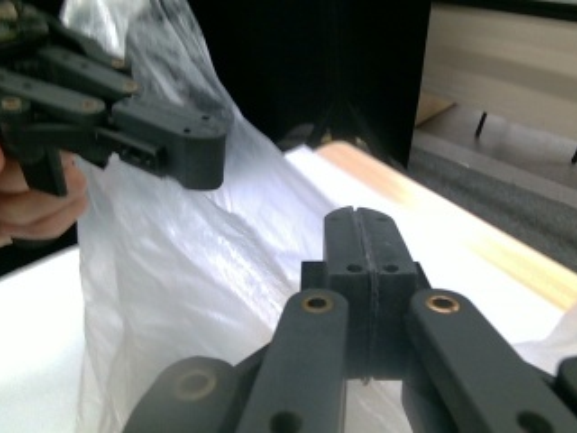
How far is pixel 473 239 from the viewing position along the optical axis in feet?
1.349

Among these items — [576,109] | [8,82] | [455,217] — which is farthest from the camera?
[576,109]

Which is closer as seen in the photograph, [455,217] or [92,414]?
[92,414]

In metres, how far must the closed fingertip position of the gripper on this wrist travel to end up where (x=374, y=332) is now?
0.036

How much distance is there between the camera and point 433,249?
15.85 inches

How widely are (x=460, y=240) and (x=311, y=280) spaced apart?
14.42 inches

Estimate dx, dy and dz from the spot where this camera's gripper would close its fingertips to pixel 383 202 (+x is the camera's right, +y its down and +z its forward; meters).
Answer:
(0.098, -0.023, 0.359)

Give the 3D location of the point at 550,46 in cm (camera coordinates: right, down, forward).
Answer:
(78.5, -51.1, 110.3)

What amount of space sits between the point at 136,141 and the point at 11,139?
40 mm

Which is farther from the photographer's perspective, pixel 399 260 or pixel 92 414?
pixel 92 414

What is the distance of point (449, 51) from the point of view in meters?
1.337

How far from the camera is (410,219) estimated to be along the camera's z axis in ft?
1.455

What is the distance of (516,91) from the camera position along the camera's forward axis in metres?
1.239

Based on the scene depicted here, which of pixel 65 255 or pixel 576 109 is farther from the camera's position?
pixel 576 109

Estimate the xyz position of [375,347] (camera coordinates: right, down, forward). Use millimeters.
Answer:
(18, 27, 80)

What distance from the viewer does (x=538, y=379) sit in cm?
4.9

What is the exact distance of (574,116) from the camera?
3.767 ft

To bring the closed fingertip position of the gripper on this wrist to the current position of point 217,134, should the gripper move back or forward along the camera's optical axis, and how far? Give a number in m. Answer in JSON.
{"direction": "forward", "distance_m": 0.040}

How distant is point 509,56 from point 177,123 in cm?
138.1

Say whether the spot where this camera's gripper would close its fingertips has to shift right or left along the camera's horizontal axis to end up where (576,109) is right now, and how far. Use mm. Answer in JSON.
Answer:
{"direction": "right", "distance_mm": 872}

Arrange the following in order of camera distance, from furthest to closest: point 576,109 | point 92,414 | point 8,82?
point 576,109 > point 92,414 > point 8,82

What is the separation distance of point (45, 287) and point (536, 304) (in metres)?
0.493

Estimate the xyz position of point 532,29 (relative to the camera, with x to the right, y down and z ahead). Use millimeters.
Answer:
(737, -564, 1117)

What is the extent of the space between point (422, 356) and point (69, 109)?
0.462 feet

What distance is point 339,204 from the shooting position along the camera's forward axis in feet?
1.567

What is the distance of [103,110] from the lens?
0.486ft

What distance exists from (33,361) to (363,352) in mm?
392
